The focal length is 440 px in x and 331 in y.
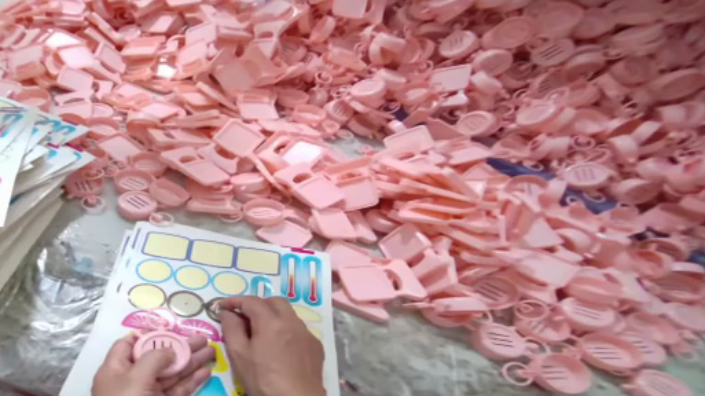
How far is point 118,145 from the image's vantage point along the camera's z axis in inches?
20.93

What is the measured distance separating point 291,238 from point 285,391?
0.843ft

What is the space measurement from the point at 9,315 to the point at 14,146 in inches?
8.63

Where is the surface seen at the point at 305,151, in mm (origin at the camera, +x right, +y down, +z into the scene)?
(-60, -80, 619)

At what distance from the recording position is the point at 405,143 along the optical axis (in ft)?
2.37

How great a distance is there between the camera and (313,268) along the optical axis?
1.611ft

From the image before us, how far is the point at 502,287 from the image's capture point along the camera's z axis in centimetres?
58.2

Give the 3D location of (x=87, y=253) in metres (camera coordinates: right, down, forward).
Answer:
(-0.253, 0.068, 0.383)

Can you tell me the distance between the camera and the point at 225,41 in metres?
0.72

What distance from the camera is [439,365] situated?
48.3 cm

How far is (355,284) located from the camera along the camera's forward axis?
500mm

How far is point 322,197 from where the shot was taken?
1.847 ft

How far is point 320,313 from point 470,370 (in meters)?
0.17

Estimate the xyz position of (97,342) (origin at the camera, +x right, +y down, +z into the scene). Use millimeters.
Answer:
(-204, 162, 315)

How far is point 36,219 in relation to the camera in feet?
1.24
